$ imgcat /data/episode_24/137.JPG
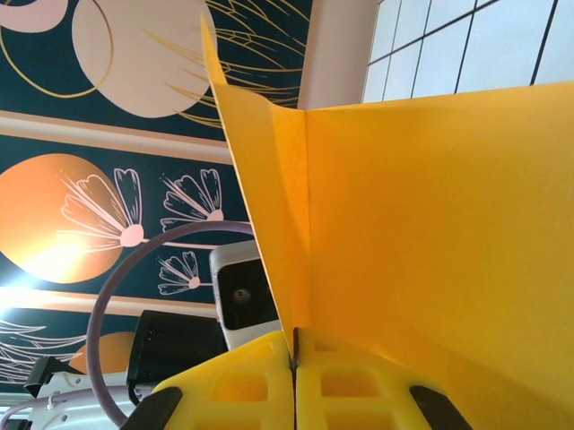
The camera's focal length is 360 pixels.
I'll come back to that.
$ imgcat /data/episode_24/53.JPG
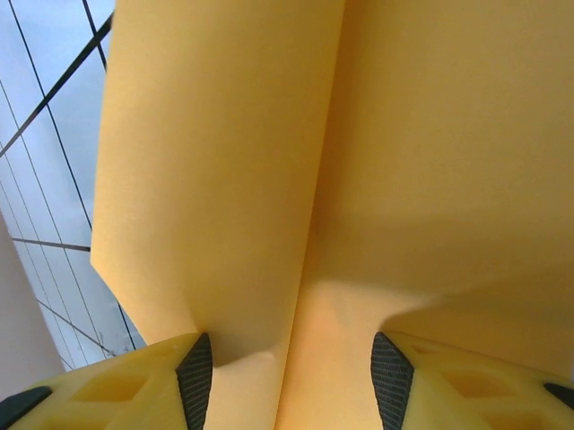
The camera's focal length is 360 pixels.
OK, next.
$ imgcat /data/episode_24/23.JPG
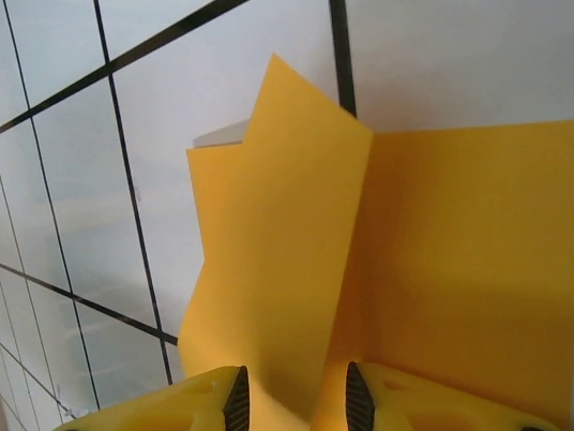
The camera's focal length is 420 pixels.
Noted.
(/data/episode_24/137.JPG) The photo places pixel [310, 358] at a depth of 73 millimetres.
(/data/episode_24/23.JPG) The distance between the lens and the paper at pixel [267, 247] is 93 millimetres.
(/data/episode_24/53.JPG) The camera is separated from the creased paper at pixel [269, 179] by 88 millimetres.
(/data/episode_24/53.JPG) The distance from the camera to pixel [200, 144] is 89 millimetres.
